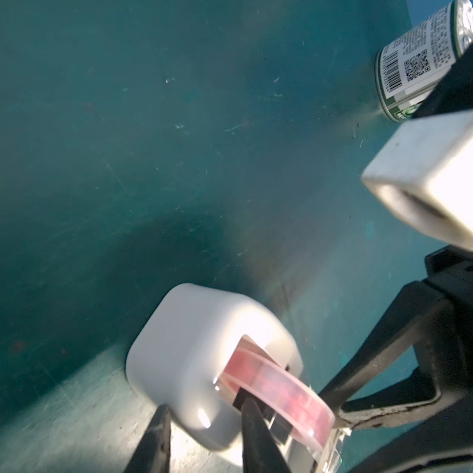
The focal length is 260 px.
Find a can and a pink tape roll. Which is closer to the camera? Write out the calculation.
Can: pixel (414, 61), depth ≈ 23.1 cm
Pink tape roll: pixel (251, 371), depth ≈ 9.6 cm
Comparison: 9.6 < 23.1
Closer to the camera: pink tape roll
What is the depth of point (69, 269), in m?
0.108
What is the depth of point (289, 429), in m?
0.101
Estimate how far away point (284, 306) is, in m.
0.173
